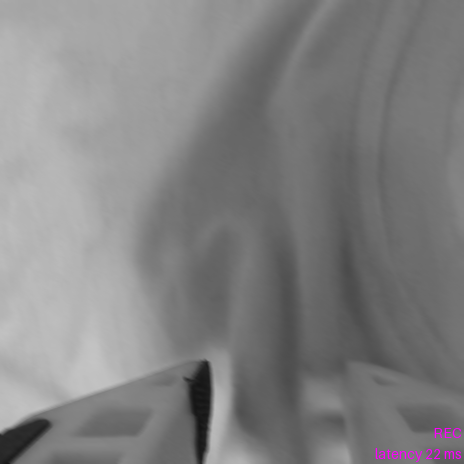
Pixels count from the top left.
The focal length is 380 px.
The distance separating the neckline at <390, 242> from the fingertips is 44 mm.
